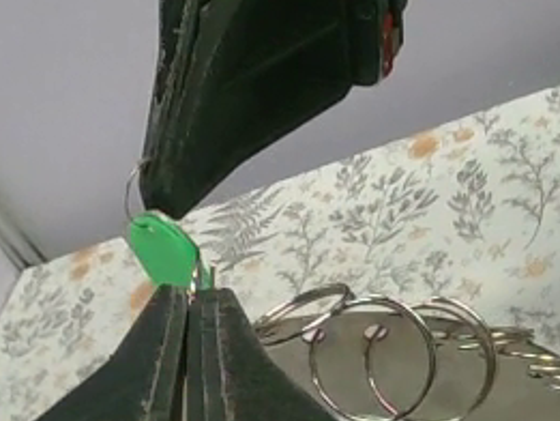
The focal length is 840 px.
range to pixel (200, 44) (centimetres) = 22.0
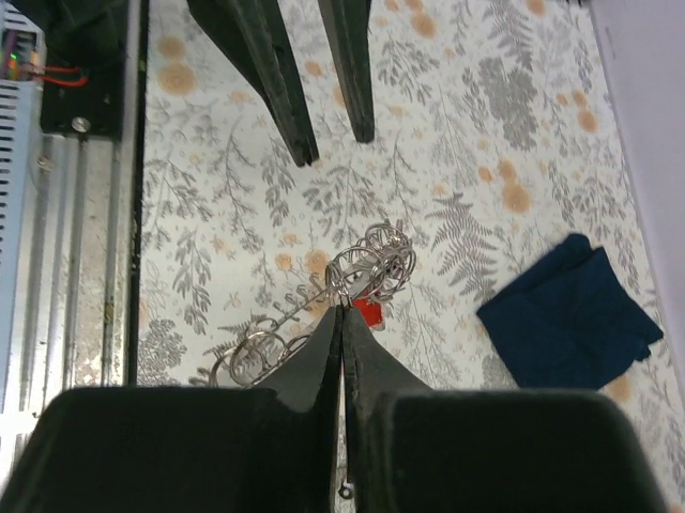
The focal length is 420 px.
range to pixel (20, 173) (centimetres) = 38.8
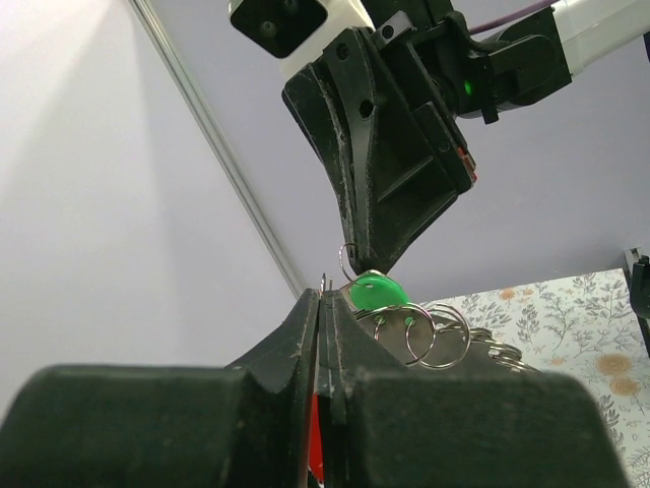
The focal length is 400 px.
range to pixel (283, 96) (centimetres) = 21.5
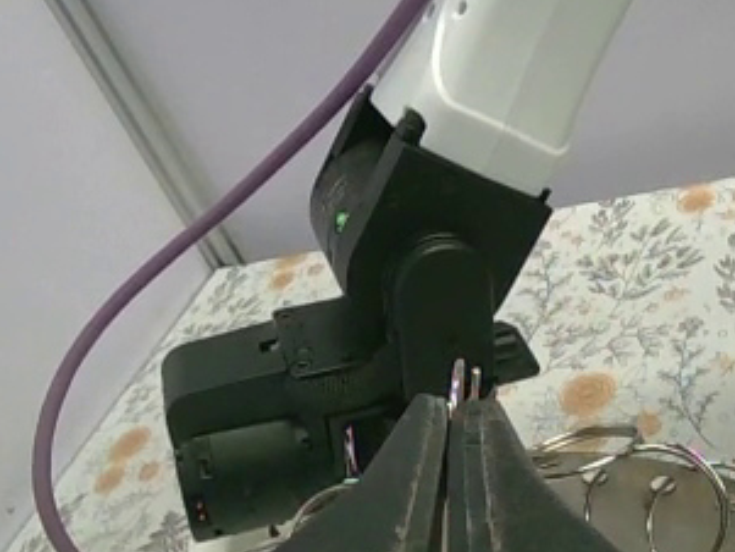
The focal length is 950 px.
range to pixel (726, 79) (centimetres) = 77.0
